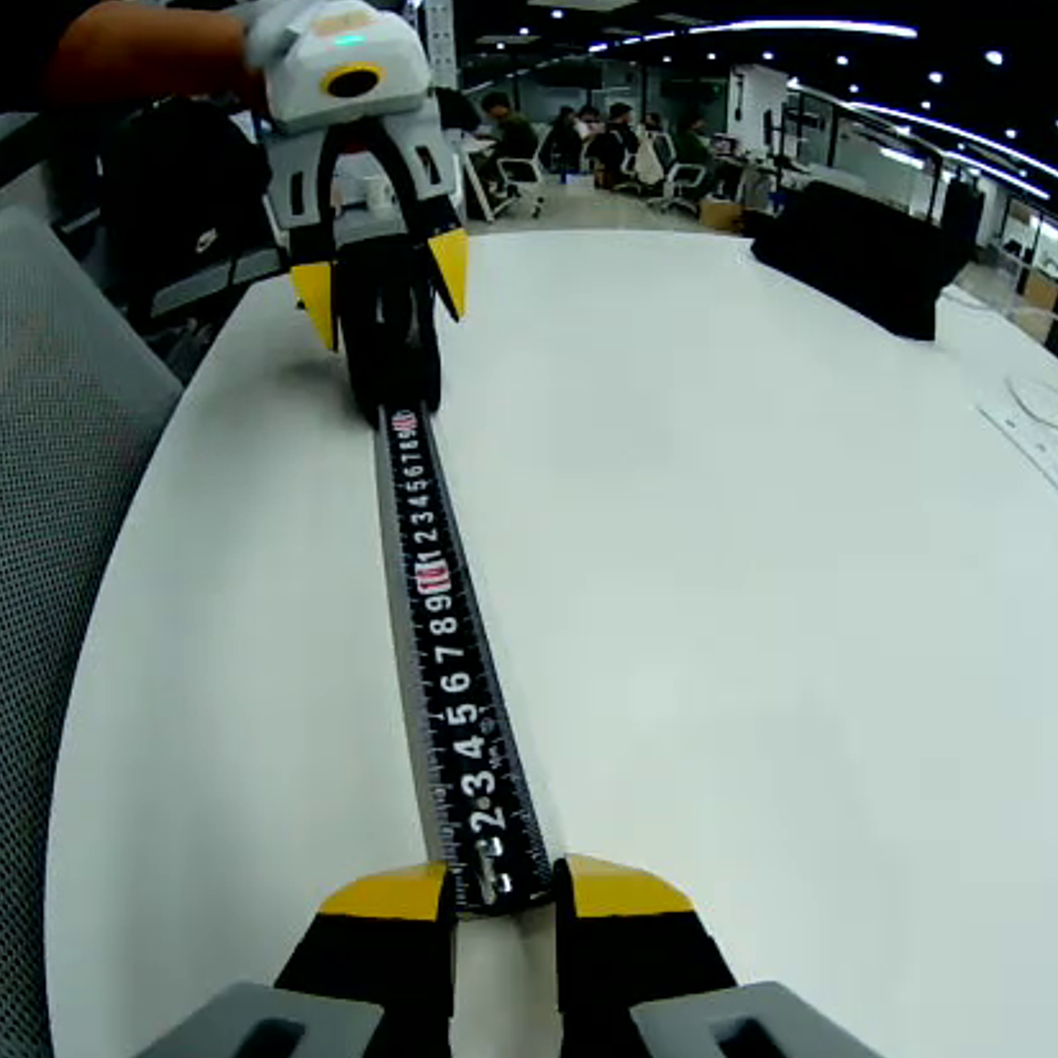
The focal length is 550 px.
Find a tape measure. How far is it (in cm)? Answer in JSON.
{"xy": [464, 762], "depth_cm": 13.6}
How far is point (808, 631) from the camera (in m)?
0.165
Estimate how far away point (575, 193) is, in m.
3.754
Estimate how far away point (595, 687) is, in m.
0.157
